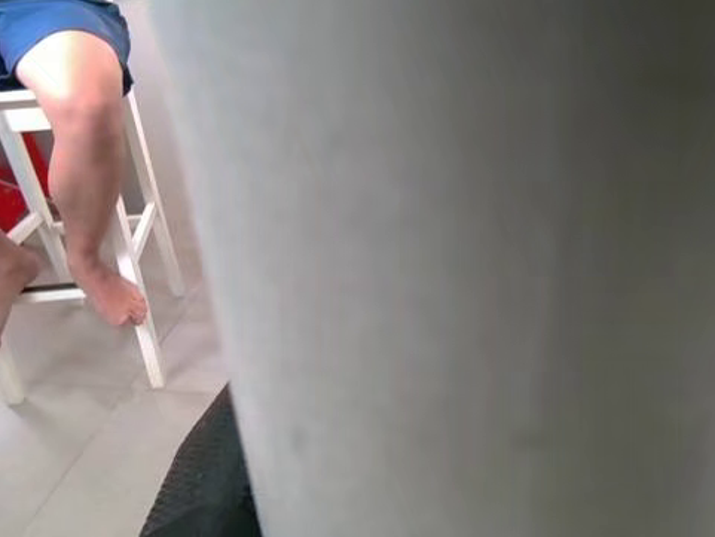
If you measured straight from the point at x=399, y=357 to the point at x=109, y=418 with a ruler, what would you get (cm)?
134.8 cm.
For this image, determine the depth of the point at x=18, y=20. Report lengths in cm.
89.8 cm.
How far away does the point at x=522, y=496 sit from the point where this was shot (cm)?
5.8 cm.
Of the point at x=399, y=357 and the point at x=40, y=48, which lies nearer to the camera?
The point at x=399, y=357.
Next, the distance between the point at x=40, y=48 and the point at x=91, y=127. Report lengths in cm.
13.1 cm.
